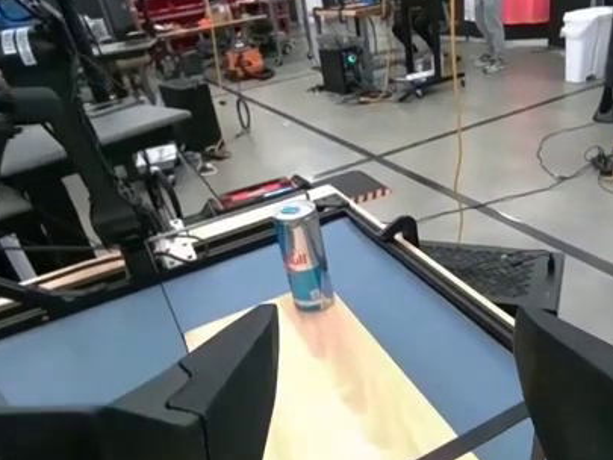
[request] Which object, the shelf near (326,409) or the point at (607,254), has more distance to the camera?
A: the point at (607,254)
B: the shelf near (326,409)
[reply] A: the point at (607,254)
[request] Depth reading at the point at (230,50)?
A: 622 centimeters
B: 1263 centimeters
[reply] A: 622 centimeters
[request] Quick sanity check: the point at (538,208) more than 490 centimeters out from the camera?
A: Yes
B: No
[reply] B: No
